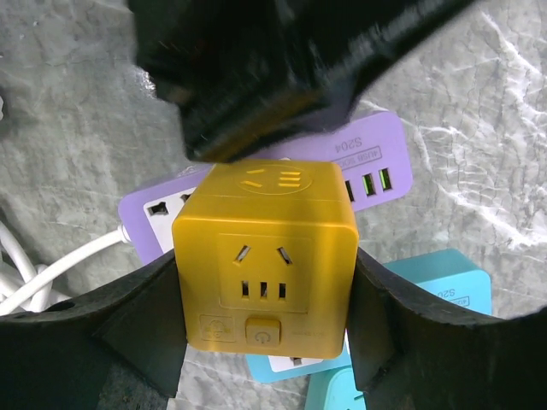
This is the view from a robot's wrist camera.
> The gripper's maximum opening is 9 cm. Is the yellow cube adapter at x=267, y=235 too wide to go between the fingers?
no
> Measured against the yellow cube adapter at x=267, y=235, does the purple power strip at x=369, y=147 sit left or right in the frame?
right
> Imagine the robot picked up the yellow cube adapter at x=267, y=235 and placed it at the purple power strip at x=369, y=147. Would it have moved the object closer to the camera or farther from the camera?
farther
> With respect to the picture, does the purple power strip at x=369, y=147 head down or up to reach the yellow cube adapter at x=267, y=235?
down
